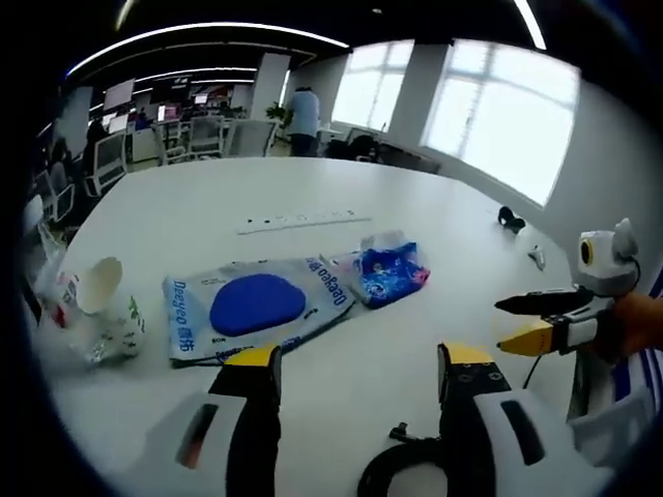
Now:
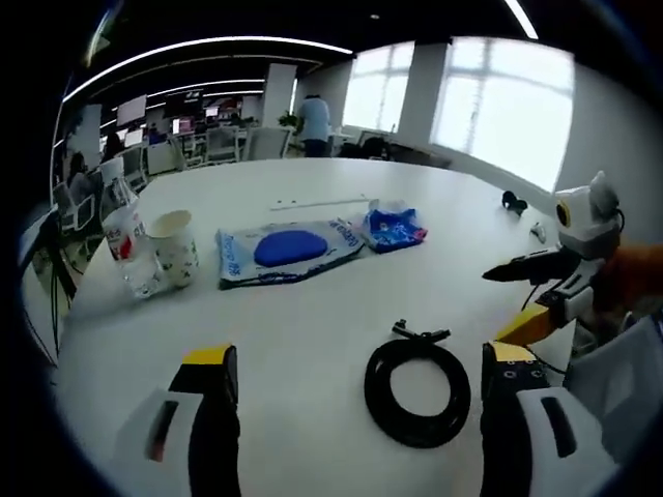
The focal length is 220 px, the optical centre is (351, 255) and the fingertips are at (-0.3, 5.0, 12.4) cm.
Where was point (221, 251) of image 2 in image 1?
[169, 310]
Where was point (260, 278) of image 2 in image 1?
[218, 357]
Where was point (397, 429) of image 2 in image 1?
out of view
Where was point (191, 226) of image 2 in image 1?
[129, 276]
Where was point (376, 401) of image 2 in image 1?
out of view
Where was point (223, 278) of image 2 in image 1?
[172, 356]
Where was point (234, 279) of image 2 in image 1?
[186, 357]
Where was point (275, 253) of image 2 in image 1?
[237, 314]
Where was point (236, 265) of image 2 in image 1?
[189, 332]
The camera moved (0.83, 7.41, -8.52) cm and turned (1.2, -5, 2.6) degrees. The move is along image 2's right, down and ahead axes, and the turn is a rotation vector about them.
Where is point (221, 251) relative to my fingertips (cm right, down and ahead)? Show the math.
Same point in image 1: (169, 310)
Lens distortion: too large to triangulate
Estimated depth ≈ 26.2 cm
Right of the camera ≈ -17.9 cm
Down from the camera ≈ -0.5 cm
From the fingertips = (right, down, depth) - fingertips = (-17.9, -0.5, 26.2) - (-0.3, 5.0, 12.4) = (-17.6, -5.5, 13.8) cm
Between the fingers? no
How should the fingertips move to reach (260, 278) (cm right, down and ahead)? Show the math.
Same point in image 1: (218, 357)
Lens distortion: too large to triangulate
Estimated depth ≈ 25.4 cm
Right of the camera ≈ -11.3 cm
Down from the camera ≈ 2.8 cm
From the fingertips = (right, down, depth) - fingertips = (-11.3, 2.8, 25.4) - (-0.3, 5.0, 12.4) = (-11.0, -2.2, 13.0) cm
Between the fingers? no
